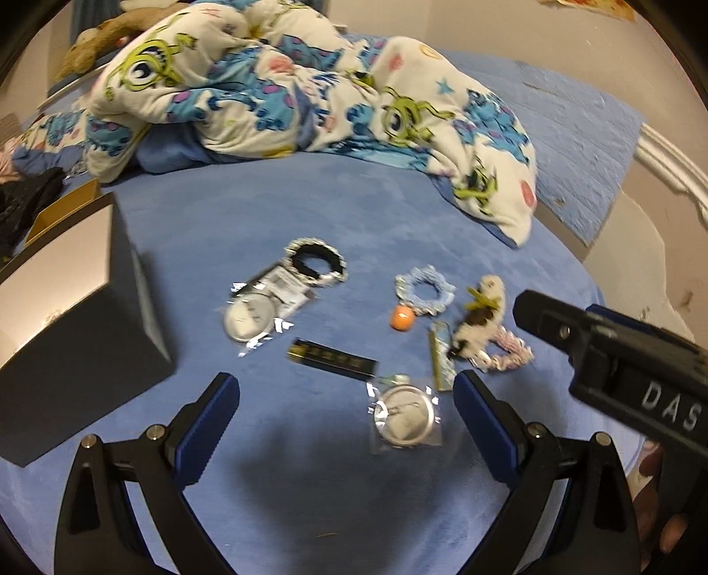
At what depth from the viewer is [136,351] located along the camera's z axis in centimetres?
16.9

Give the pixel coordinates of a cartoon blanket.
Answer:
[310, 84]

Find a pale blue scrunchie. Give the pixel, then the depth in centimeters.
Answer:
(426,290), 30.1 centimeters

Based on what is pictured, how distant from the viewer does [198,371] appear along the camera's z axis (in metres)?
0.22

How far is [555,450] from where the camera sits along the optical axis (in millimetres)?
52

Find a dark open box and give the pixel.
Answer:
[84, 327]

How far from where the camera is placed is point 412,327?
27.0 centimetres

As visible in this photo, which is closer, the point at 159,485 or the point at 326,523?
the point at 159,485

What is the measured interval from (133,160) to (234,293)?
636 mm

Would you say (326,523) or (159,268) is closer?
(326,523)

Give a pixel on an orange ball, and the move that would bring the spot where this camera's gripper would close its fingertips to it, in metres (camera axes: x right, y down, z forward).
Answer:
(402,319), offset (0.053, -0.013, 0.127)

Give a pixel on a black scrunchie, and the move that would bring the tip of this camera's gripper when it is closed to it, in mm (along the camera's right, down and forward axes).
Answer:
(315, 264), offset (-37, -72, 189)

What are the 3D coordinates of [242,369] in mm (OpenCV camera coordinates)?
(-94, 67, 227)

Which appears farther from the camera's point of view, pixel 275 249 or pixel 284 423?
pixel 275 249

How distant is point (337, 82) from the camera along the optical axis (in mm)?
553

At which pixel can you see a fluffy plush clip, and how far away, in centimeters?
[480,316], 23.1 centimeters

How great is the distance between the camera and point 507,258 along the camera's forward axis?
0.36 m

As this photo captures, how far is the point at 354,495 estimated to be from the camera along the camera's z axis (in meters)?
0.16

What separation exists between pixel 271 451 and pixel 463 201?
452 mm

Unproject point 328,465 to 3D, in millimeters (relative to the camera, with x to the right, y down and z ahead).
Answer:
(-14, 128, 179)

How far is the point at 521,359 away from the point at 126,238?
0.43 m

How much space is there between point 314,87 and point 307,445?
0.71 metres

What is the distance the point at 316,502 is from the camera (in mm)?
158
